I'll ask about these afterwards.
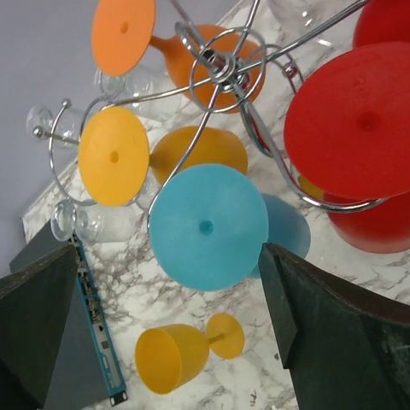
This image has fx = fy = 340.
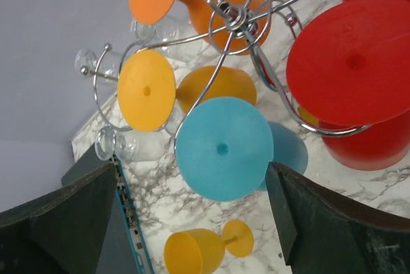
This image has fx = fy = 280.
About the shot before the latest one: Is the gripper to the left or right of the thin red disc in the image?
left
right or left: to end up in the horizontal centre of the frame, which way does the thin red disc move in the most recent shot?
left
